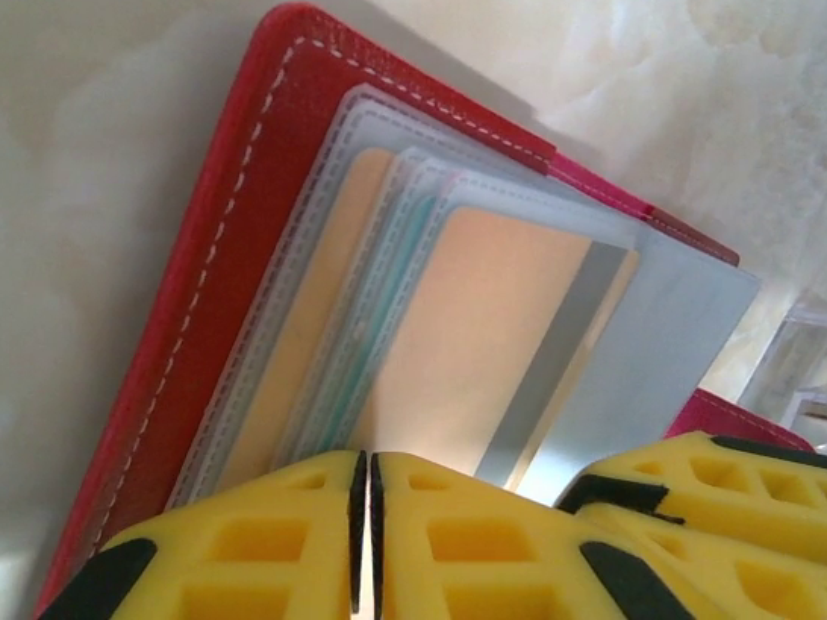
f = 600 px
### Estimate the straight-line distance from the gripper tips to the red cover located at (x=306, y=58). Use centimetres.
6.4

